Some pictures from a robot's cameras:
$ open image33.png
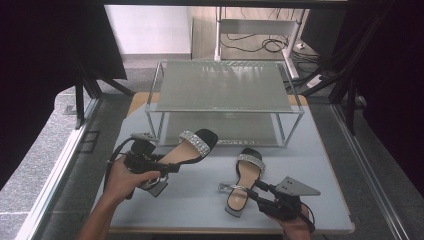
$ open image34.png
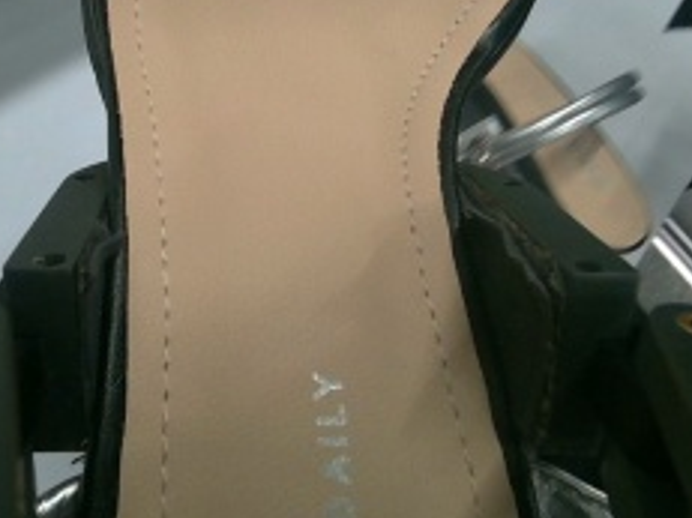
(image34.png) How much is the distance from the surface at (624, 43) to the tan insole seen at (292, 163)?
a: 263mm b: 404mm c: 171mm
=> b
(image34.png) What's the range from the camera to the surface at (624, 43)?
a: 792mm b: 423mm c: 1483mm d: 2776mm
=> b
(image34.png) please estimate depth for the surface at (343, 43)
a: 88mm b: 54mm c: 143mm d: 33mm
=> a
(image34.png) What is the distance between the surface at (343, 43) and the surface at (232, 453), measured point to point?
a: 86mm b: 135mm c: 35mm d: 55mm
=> d
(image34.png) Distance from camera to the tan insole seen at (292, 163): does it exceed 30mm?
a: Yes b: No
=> a
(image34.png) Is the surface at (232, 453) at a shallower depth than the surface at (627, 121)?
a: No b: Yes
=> b
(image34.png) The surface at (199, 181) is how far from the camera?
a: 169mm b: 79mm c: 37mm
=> b
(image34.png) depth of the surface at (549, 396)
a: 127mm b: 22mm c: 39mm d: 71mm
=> d
